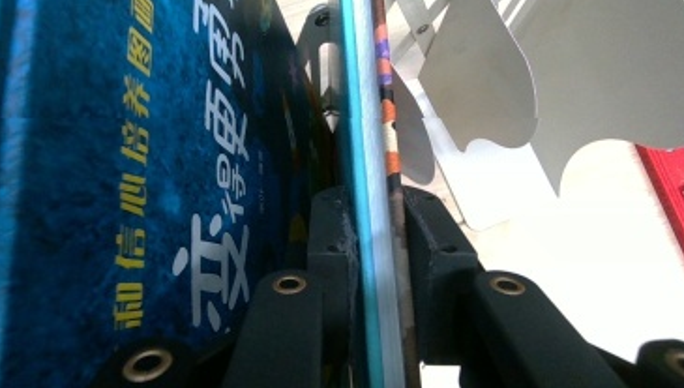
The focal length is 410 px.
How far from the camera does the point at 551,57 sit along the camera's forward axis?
0.971 feet

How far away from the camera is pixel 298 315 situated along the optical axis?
6.3 cm

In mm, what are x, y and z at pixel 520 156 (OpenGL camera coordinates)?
(156, 33, -358)

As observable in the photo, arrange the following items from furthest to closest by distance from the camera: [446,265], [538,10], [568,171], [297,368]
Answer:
[568,171] → [538,10] → [446,265] → [297,368]

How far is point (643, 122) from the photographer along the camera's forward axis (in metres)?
0.24

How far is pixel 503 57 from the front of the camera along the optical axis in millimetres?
232

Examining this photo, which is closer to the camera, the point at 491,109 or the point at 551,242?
the point at 491,109

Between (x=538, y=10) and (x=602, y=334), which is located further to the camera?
(x=602, y=334)

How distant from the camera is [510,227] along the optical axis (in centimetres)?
34.6

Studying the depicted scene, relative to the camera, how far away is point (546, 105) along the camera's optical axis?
32.2 cm

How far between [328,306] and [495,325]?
2.9 cm

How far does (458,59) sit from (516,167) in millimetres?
127

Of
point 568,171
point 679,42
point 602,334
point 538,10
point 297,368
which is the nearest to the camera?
point 297,368

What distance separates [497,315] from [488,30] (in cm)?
21.1

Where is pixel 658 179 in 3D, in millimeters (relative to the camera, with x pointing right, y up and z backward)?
(272, 13, -350)

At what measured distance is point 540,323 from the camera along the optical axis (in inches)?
2.42

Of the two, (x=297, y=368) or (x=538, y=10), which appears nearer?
(x=297, y=368)

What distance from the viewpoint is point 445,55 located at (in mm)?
292

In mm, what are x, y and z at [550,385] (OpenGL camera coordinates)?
(25, -23, -49)

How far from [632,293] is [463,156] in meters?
0.18

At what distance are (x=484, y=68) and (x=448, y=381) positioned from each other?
0.23 m

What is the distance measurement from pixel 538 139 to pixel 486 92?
4.45 inches

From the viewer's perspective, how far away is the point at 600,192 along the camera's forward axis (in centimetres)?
35.5
